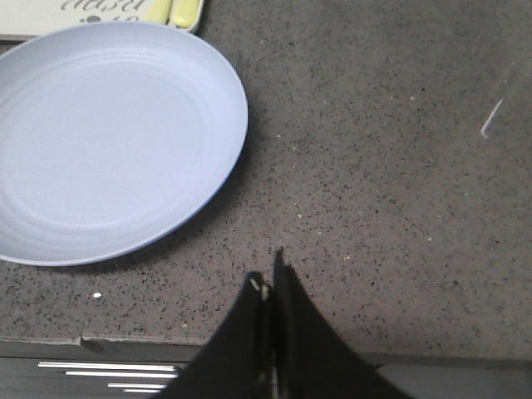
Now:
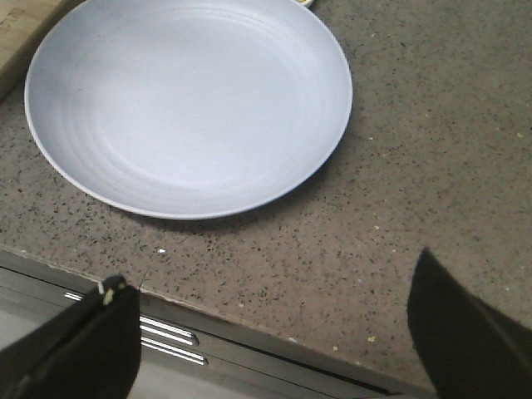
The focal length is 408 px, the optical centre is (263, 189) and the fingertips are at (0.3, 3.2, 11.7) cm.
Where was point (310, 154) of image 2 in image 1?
[221, 164]
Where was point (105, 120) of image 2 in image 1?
[15, 185]
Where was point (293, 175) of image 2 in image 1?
[209, 188]
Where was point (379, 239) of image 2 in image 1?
[304, 226]
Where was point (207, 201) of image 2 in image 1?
[132, 235]
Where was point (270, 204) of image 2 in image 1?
[193, 221]
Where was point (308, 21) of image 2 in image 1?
[194, 44]
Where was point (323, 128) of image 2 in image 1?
[229, 137]
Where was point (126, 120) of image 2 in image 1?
[37, 178]
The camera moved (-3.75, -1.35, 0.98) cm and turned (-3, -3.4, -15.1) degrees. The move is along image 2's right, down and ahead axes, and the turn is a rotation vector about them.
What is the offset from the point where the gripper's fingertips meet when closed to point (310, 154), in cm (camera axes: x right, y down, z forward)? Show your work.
In image 1: (221, 164)
Lens distortion: small
Without the rotation = (221, 164) rotated by (3, 3.4, 15.1) degrees = (256, 136)
Disparity in x = 256 − 310 = -54 px
Pixels from centre = 256 − 263 = -7 px
Depth = (focal length × move right − pixels from centre × move ahead) / disparity = (408 × (-3.75) − (-7) × 0.98) / (-54) = (-1530 − (-6.86)) / (-54) = -1523.14 / (-54) = 28.2 cm
Right of the camera = (x − centre x) × depth / focal length = (310 − 263) × 28.2 / 408 = 3.2 cm
Down from the camera = (y − centre y) × depth / focal length = (154 − 189) × 28.2 / 408 = -2.4 cm
From the fingertips = (right, down, depth) − fingertips = (3.2, -2.4, 28.2) − (0.3, 3.2, 11.7) = (2.9, -5.6, 16.5) cm
Would the fingertips close on that exact spot? no
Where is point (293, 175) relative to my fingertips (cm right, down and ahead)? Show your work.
In image 1: (209, 188)
Lens distortion: small
Without the rotation = (209, 188) rotated by (3, 3.4, 15.1) degrees = (238, 156)
Disparity in x = 238 − 293 = -55 px
Pixels from centre = 238 − 263 = -25 px
Depth = (focal length × move right − pixels from centre × move ahead) / disparity = (408 × (-3.75) − (-25) × 0.98) / (-55) = (-1530 − (-24.5)) / (-55) = -1505.5 / (-55) = 27.4 cm
Right of the camera = (x − centre x) × depth / focal length = (293 − 263) × 27.4 / 408 = 2.0 cm
Down from the camera = (y − centre y) × depth / focal length = (175 − 189) × 27.4 / 408 = -0.9 cm
From the fingertips = (right, down, depth) − fingertips = (2.0, -0.9, 27.4) − (0.3, 3.2, 11.7) = (1.7, -4.1, 15.7) cm
Would the fingertips close on that exact spot? no
